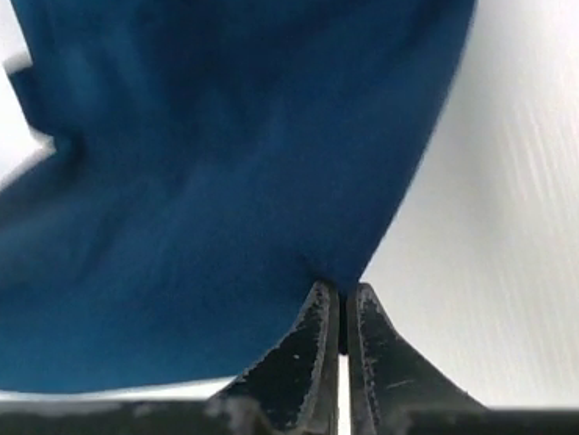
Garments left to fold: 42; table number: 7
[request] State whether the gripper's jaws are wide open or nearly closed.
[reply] nearly closed
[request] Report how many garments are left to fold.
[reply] 42 garments
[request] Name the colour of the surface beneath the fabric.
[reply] white
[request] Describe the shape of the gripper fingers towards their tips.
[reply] tapered, narrowing to the tips
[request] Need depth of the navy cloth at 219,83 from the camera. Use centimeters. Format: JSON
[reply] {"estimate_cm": 27.4}
